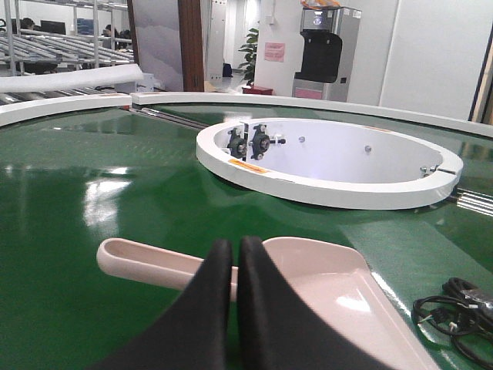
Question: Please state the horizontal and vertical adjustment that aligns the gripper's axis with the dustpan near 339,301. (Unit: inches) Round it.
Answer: 4 inches to the right; 8 inches down

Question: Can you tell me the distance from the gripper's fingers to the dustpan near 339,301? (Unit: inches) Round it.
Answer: about 12 inches

